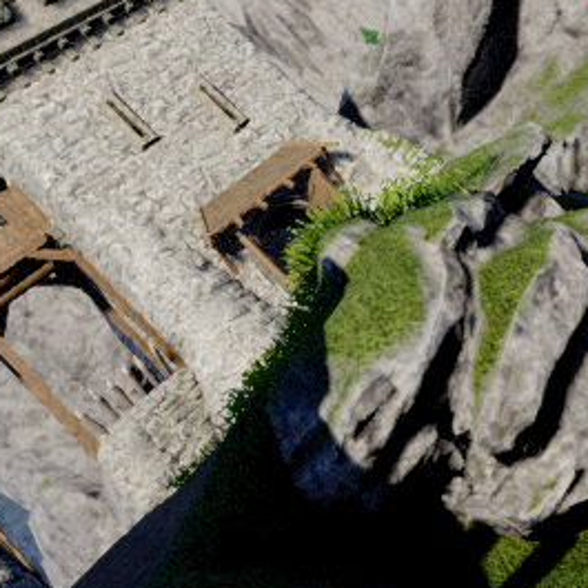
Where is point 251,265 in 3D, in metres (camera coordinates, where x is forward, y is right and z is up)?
(24.54, -1.35, 1.09)

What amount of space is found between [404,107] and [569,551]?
93.2ft

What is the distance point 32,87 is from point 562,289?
70.7 ft

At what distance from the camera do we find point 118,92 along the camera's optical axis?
2584cm

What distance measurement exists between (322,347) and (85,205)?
645 inches

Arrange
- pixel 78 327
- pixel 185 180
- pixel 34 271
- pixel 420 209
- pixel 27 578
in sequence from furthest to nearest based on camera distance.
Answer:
pixel 78 327
pixel 34 271
pixel 185 180
pixel 27 578
pixel 420 209

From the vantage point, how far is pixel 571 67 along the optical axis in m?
31.6

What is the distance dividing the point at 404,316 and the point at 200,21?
72.3 feet

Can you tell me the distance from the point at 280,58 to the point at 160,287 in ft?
121

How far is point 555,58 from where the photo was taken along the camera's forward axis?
32371 millimetres

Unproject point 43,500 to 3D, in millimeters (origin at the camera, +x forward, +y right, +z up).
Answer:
(71570, -23128, -18935)

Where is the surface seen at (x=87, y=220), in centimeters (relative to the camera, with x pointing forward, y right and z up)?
(2406, -669, 254)

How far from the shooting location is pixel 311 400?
383 inches

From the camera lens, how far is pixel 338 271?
40.1ft

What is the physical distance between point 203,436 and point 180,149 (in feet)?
32.7

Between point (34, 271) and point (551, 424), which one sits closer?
point (551, 424)

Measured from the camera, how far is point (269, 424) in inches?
450

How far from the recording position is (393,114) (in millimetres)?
35159

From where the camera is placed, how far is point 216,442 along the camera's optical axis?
81.1 feet

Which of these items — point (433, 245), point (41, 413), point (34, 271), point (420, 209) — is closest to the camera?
point (433, 245)

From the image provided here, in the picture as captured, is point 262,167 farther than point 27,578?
Yes

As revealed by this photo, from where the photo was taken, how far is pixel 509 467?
9474 mm
